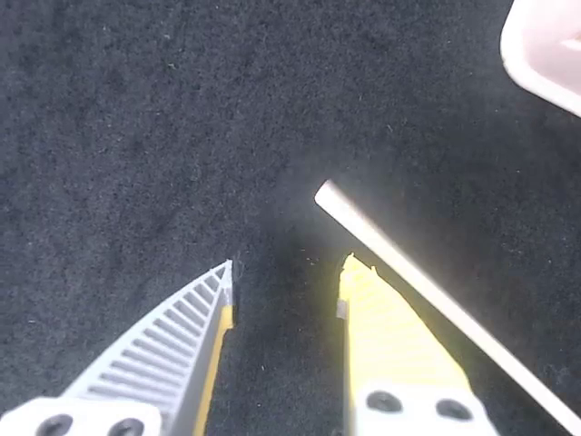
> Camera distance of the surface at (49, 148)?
The camera is 14.5 cm from the surface at (49, 148).
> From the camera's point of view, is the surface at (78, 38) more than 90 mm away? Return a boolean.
True
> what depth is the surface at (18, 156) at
14.4 cm.
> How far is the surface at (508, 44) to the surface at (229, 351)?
Estimated: 16.1 cm.
